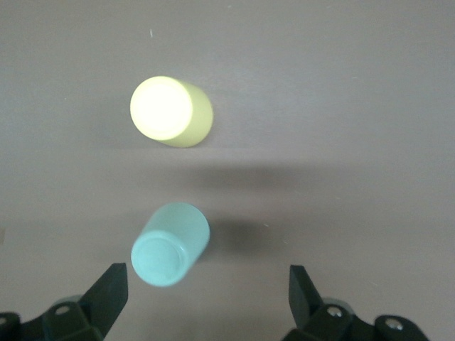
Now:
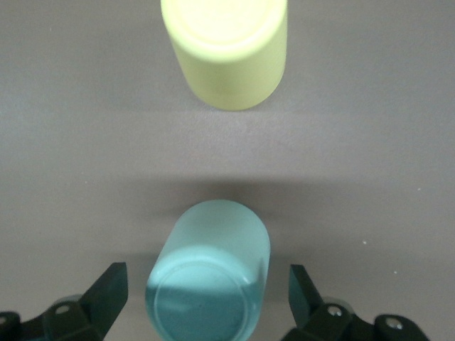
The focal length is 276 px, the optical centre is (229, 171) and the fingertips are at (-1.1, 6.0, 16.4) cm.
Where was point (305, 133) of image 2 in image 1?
[229, 160]
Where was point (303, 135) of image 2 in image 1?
[228, 161]
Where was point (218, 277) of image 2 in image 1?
[166, 246]
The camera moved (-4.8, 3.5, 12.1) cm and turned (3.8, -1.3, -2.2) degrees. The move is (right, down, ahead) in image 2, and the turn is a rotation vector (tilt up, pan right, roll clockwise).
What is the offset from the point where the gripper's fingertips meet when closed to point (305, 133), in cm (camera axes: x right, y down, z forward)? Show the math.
Match in image 1: (229, 160)
Lens distortion: small
With the camera's turn undone = (229, 160) rotated by (-3.8, 1.3, 2.2) degrees = (235, 178)
Shift in x = 235 - 305 = -70 px
Pixels from centre = 235 - 229 = 6 px
Depth = (focal length * move right - pixels from centre * move ahead) / shift = (276 * (-4.8) - 6 * 12.1) / (-70) = (-1324.8 - 72.6) / (-70) = -1397.4 / (-70) = 20.0 cm
Right of the camera = (x - centre x) * depth / focal length = (305 - 229) * 20.0 / 276 = 5.5 cm
Down from the camera = (y - centre y) * depth / focal length = (133 - 171) * 20.0 / 276 = -2.8 cm
Offset = (right, down, depth) - fingertips = (5.5, -2.8, 20.0) - (-1.1, 6.0, 16.4) = (6.6, -8.8, 3.6) cm
Would the fingertips close on that exact spot? no
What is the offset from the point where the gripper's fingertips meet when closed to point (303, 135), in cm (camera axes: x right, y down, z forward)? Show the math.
Match in image 1: (228, 161)
Lens distortion: small
With the camera's turn undone = (228, 161) rotated by (-3.8, 1.3, 2.2) degrees = (234, 179)
Shift in x = 234 - 303 = -69 px
Pixels from centre = 234 - 229 = 5 px
Depth = (focal length * move right - pixels from centre * move ahead) / shift = (276 * (-4.8) - 5 * 12.1) / (-69) = (-1324.8 - 60.5) / (-69) = -1385.3 / (-69) = 20.1 cm
Right of the camera = (x - centre x) * depth / focal length = (303 - 229) * 20.1 / 276 = 5.4 cm
Down from the camera = (y - centre y) * depth / focal length = (135 - 171) * 20.1 / 276 = -2.6 cm
Offset = (right, down, depth) - fingertips = (5.4, -2.6, 20.1) - (-1.1, 6.0, 16.4) = (6.5, -8.6, 3.7) cm
Would the fingertips close on that exact spot? no
